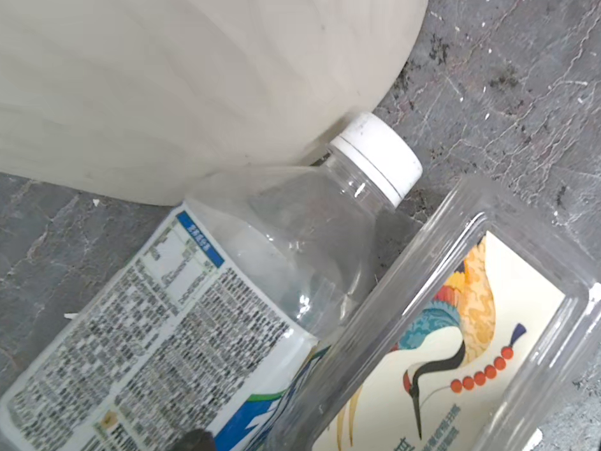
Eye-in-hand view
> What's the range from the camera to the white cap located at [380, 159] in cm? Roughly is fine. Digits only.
13
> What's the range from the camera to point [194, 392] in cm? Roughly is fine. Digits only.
12
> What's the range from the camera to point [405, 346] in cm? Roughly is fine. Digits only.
11
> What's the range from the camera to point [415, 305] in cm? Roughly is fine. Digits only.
11
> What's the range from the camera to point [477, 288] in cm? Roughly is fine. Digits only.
10
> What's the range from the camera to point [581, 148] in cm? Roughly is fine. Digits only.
16
